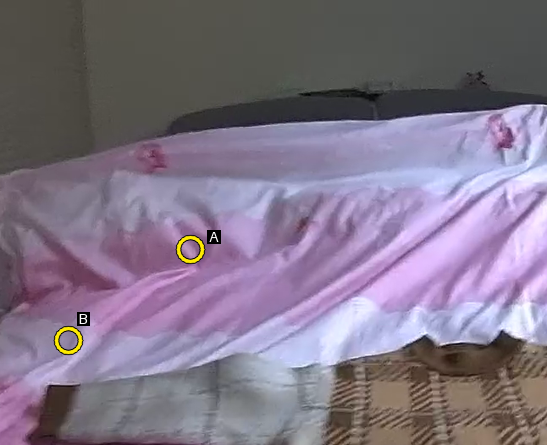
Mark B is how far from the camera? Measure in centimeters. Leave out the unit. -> 69.5
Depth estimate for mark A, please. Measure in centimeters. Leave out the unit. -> 85.0
